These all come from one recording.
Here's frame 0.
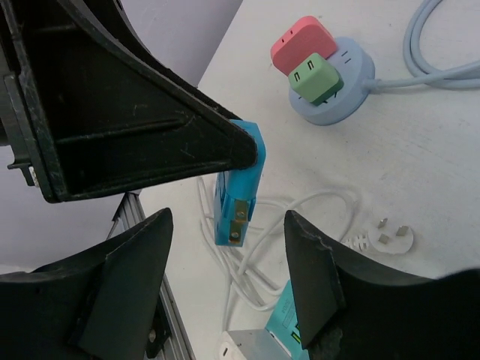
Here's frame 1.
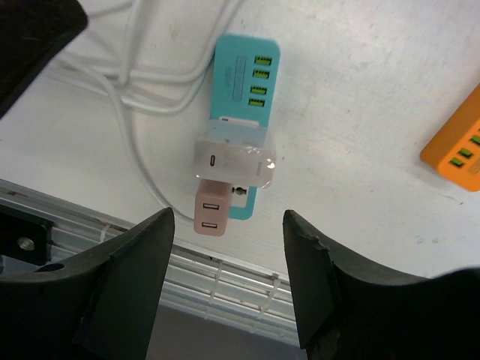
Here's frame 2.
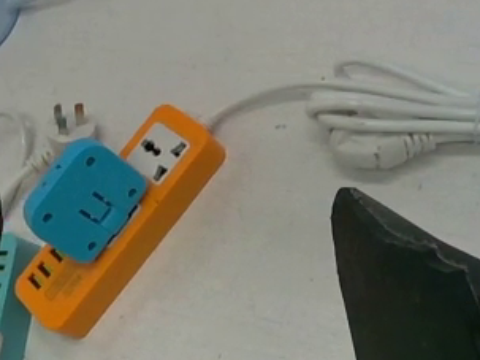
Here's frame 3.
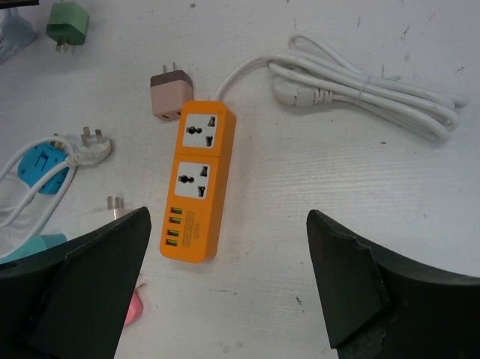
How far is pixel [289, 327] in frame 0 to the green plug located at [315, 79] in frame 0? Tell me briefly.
I get 25.2cm.
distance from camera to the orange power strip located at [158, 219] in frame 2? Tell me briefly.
That's 39.3cm.
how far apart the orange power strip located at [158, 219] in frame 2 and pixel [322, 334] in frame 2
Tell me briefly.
Approximately 11.9cm.
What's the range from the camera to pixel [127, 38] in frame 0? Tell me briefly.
Its depth is about 16.5cm.
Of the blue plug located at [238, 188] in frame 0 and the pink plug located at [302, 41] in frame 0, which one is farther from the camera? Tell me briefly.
Probably the pink plug.
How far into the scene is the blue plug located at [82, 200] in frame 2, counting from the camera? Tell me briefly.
It's about 35.7cm away.
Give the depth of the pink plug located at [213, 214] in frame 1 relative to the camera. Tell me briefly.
23.0cm from the camera.
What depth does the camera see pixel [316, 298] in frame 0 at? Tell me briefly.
It's about 9.1cm away.
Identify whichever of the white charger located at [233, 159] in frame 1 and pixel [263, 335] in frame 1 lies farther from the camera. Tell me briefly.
Pixel [263, 335] in frame 1 lies farther out.
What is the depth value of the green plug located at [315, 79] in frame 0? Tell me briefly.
30.2cm from the camera.
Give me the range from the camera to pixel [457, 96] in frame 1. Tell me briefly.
The camera is 24.8cm from pixel [457, 96] in frame 1.
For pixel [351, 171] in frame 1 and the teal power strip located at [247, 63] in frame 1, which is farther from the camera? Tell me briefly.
Pixel [351, 171] in frame 1 is more distant.
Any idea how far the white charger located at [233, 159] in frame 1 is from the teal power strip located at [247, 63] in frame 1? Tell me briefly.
They're about 7.9cm apart.
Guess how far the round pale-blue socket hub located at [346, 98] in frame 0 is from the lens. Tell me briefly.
I'd say 31.8cm.
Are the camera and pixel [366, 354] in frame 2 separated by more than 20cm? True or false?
false
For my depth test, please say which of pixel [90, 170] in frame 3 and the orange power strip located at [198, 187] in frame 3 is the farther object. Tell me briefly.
Looks like pixel [90, 170] in frame 3.
